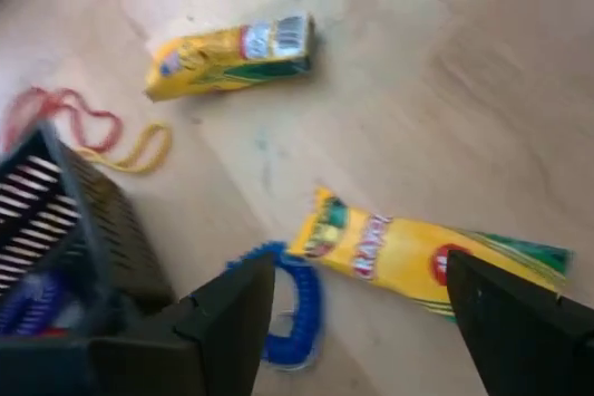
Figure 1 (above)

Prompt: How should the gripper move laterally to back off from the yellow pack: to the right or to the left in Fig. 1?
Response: Left

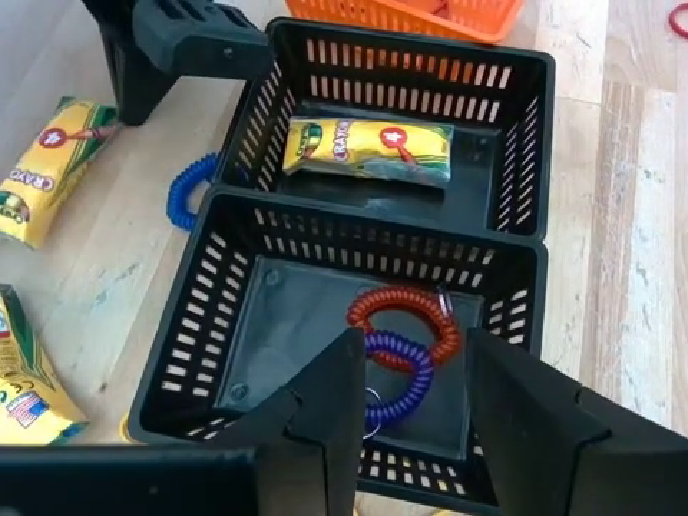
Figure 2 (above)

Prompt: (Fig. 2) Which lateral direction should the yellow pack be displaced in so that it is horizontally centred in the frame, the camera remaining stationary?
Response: Right

